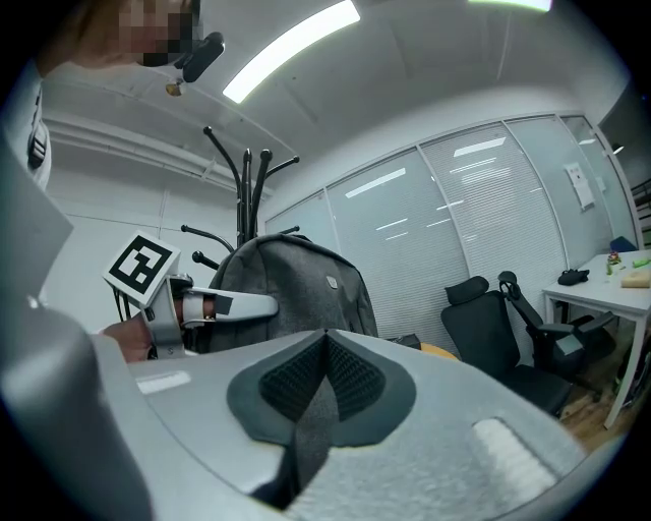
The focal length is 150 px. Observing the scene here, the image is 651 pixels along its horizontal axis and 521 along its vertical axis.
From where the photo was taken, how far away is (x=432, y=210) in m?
1.12

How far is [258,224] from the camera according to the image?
2309 mm

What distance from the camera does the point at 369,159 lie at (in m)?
1.44

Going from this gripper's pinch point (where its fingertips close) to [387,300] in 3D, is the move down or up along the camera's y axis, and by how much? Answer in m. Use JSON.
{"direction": "down", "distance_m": 0.336}

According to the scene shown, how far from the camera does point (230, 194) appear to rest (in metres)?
2.09

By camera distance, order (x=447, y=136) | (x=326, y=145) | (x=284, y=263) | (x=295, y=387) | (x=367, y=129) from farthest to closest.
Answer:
(x=326, y=145), (x=367, y=129), (x=447, y=136), (x=284, y=263), (x=295, y=387)

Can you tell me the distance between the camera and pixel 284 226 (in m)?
2.00

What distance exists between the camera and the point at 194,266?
56.43 inches

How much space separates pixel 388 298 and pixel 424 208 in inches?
33.37

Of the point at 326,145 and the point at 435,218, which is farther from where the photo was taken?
the point at 326,145

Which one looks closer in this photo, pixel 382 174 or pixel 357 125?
pixel 382 174

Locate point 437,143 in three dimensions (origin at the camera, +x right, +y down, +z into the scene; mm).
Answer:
(1069, -1070, 1074)

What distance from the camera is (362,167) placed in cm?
146.2

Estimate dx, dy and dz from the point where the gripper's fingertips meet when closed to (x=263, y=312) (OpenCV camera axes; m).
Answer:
(-0.064, 0.012, 0.058)

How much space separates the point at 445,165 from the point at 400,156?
1.429ft

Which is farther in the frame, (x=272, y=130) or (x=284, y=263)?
(x=272, y=130)

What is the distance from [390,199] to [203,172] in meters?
2.03

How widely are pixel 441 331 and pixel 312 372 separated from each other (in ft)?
4.69

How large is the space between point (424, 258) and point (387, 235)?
38.0 cm

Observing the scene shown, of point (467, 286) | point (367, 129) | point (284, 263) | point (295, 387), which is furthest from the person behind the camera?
point (367, 129)

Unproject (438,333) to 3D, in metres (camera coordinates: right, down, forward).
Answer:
(0.926, 0.628, 1.014)

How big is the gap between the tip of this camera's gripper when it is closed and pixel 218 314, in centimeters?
10.1

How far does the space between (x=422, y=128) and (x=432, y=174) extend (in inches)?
22.78

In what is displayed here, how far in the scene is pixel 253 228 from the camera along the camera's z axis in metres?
0.31

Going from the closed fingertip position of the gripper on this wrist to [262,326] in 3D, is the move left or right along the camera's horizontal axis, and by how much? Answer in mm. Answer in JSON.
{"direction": "left", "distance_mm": 68}

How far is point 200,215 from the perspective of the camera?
1.65m

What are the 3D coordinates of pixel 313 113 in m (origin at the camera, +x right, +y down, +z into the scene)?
(-0.165, -2.036, 1.723)
